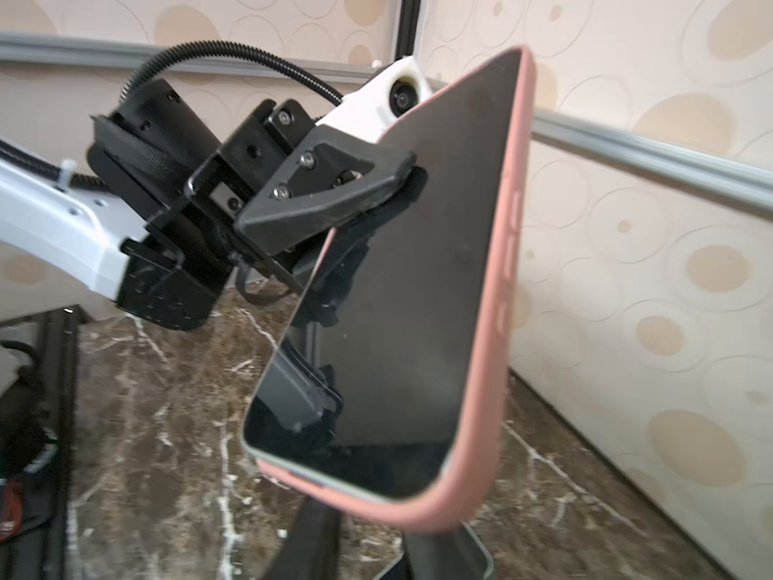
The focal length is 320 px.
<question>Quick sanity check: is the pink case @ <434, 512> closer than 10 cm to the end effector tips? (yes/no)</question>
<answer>yes</answer>
